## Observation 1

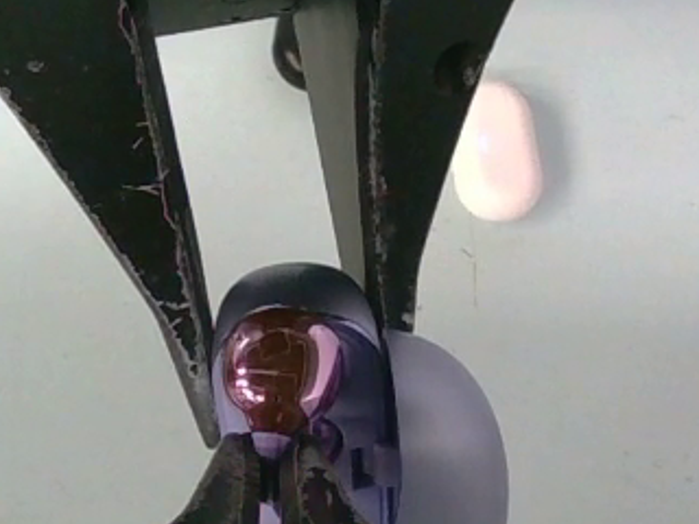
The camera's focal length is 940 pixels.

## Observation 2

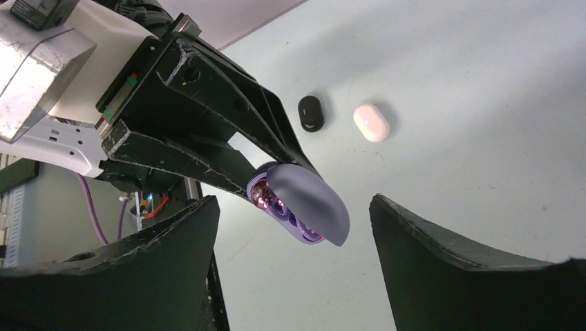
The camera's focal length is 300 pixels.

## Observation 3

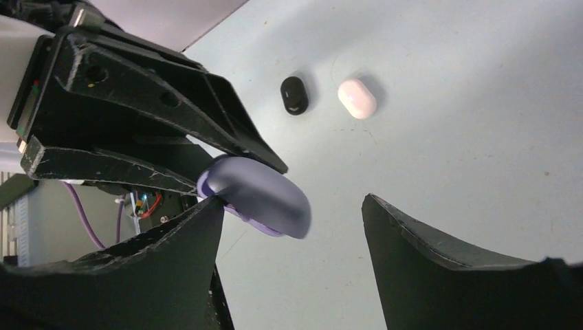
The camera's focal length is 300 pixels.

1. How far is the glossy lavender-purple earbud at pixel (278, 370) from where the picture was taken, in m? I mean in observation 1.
0.138
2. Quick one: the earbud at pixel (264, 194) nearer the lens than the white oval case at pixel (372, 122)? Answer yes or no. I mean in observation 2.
Yes
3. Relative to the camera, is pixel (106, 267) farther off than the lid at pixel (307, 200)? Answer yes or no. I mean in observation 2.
No
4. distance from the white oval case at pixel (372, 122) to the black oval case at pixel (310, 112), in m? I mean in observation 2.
0.102
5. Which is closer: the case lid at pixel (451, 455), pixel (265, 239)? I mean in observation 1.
case lid at pixel (451, 455)
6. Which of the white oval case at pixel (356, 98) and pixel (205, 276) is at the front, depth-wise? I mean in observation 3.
pixel (205, 276)
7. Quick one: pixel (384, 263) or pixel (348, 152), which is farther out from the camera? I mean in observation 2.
pixel (348, 152)
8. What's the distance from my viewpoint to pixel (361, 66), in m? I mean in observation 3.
0.452
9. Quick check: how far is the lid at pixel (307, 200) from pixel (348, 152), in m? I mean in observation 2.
0.323
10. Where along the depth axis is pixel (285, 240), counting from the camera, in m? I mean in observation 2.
0.456
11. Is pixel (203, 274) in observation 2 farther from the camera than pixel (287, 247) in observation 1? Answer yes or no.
No
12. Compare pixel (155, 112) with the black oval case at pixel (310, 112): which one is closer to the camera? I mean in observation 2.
pixel (155, 112)
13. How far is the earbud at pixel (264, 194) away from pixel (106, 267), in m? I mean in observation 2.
0.117
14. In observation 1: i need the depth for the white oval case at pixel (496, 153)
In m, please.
0.433
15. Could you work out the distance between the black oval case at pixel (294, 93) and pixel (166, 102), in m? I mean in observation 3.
0.330
